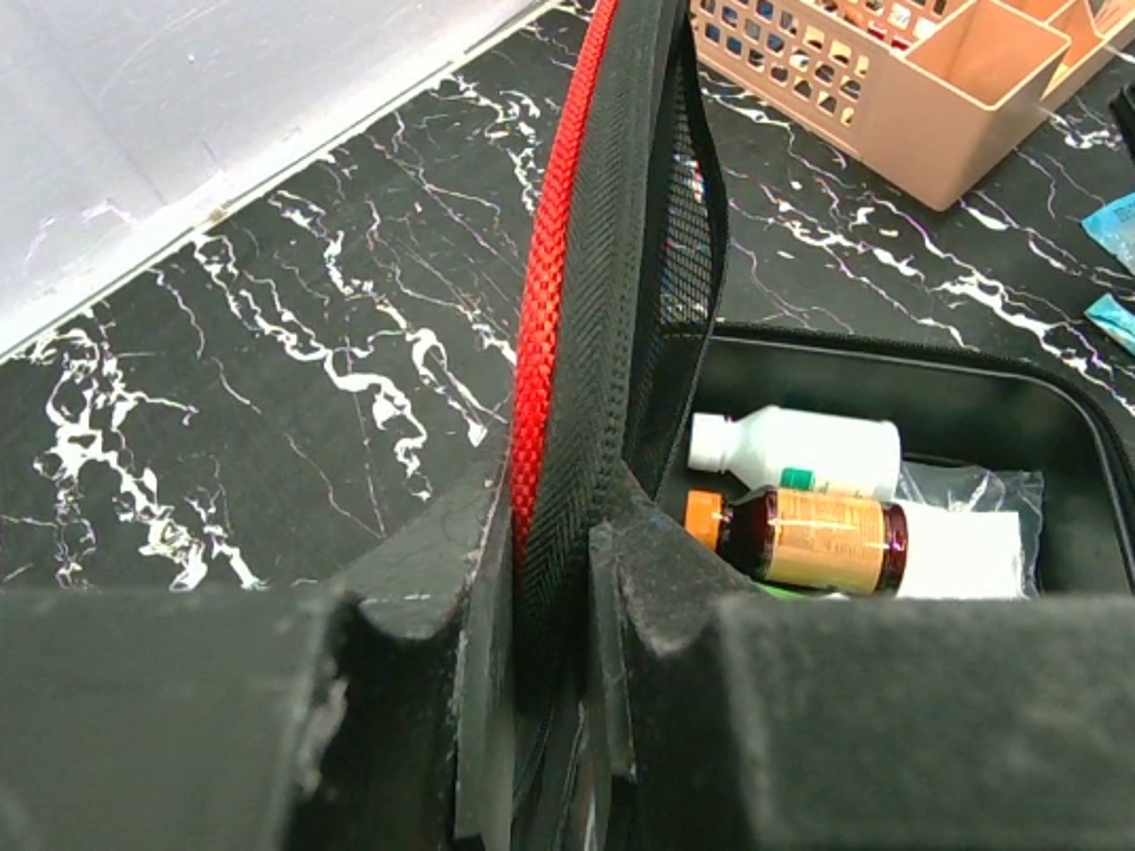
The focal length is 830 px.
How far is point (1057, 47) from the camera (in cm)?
48.6
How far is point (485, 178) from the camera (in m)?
0.57
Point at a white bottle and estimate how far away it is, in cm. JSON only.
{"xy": [778, 447], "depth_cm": 40.5}
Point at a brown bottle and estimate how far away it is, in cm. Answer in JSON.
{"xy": [801, 538], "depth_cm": 37.3}
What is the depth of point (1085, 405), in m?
0.37
